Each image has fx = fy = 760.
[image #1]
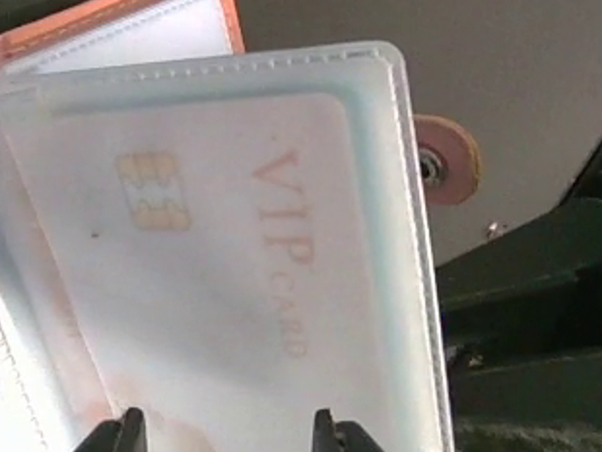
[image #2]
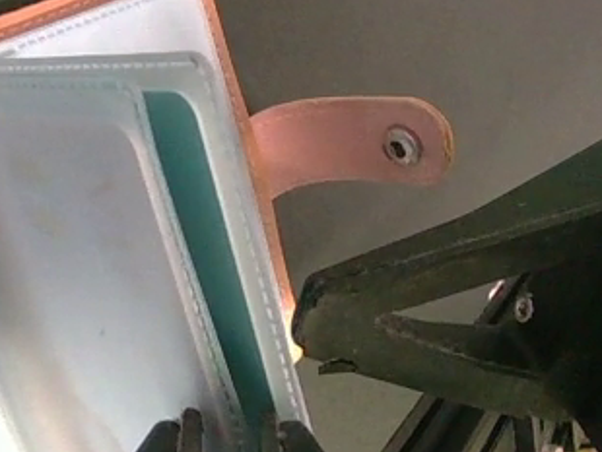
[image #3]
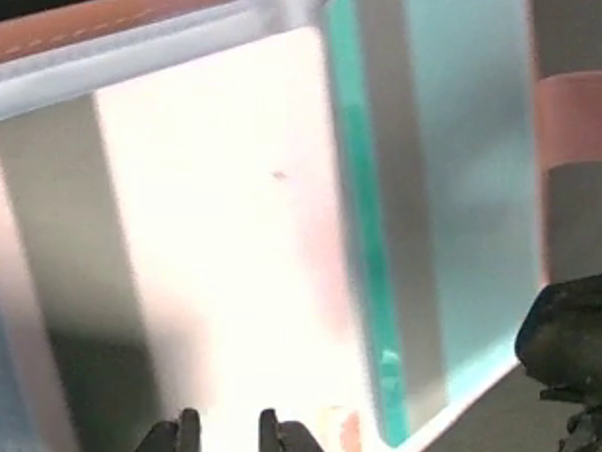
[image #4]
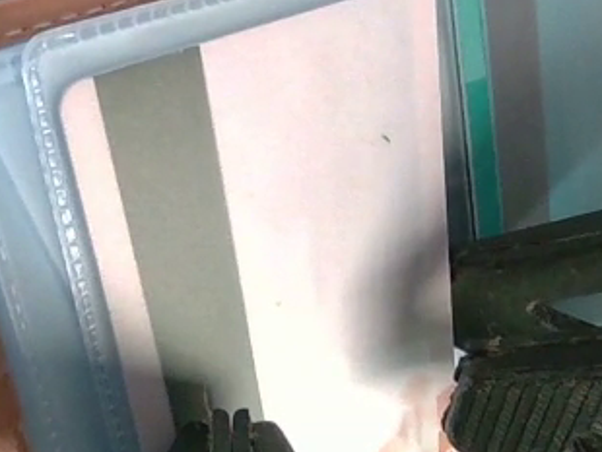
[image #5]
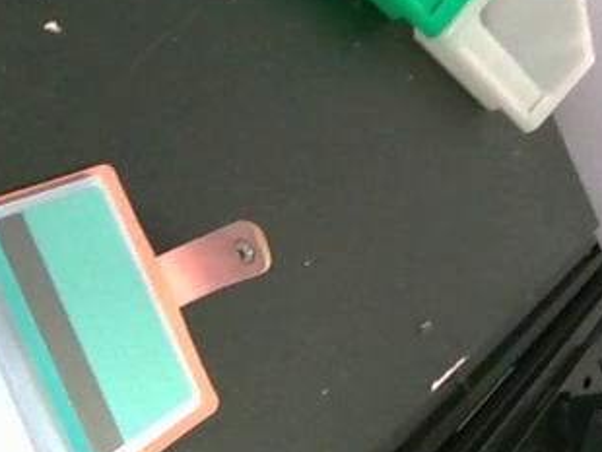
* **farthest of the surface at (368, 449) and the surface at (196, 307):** the surface at (368, 449)
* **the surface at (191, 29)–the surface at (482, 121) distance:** 11.2 in
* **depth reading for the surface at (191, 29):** 13.9 in
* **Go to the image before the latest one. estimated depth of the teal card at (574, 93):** 5.5 in
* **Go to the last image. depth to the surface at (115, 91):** 12.0 in
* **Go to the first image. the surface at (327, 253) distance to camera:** 3.6 in
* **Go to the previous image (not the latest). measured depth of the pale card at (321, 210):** 4.0 in
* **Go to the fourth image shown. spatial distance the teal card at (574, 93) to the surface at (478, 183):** 1.1 in
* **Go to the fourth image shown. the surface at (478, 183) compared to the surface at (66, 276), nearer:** the surface at (66, 276)
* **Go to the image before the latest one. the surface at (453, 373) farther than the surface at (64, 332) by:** 2.0 in
